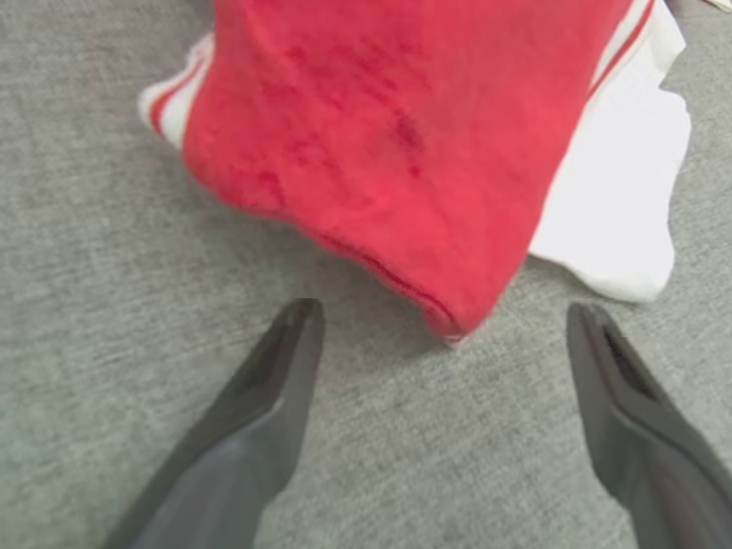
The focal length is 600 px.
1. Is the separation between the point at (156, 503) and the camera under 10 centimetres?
yes
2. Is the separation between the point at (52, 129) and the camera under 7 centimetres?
no
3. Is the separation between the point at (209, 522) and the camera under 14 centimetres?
yes
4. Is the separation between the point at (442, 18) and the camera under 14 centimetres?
yes
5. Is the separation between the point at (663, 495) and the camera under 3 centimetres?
no
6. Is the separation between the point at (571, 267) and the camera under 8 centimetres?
no
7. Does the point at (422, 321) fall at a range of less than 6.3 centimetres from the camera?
no
